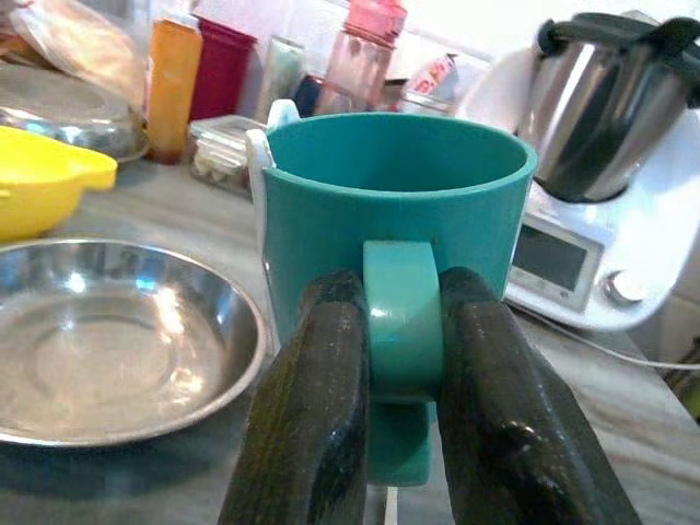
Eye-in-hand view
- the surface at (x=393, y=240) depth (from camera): 9.7 centimetres.
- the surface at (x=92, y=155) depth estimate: 34.6 centimetres.
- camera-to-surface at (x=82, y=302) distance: 26.7 centimetres.
